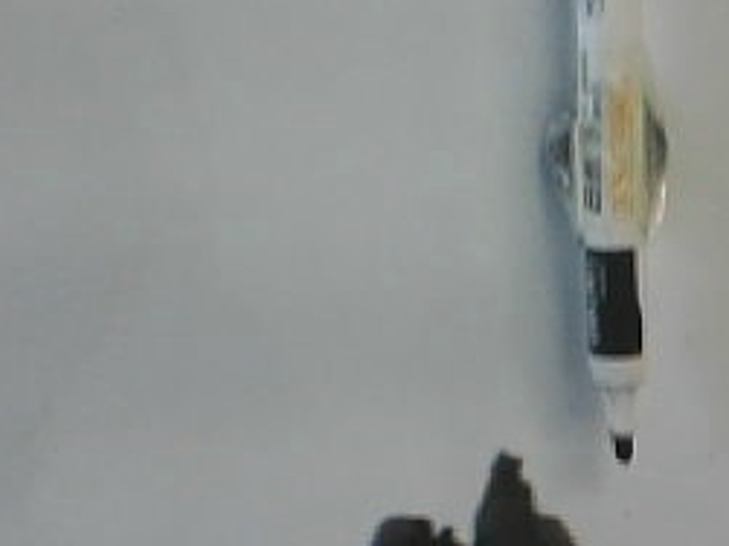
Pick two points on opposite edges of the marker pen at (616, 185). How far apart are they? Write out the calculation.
Actual size ≈ 2.5 cm
Edges: (561, 185), (660, 185)
Apparent size = 660 − 561 = 99 px
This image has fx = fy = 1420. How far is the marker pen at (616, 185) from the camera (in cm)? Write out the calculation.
Distance from the camera = focal length × actual size / apparent size = 1420 × 2.5 / 99 = 35.9 cm
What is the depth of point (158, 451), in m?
0.375
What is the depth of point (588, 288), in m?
0.343
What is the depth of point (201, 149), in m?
0.355
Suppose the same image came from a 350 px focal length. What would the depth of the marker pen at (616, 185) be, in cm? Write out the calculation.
Distance from the camera = focal length × actual size / apparent size = 350 × 2.5 / 99 = 8.8 cm
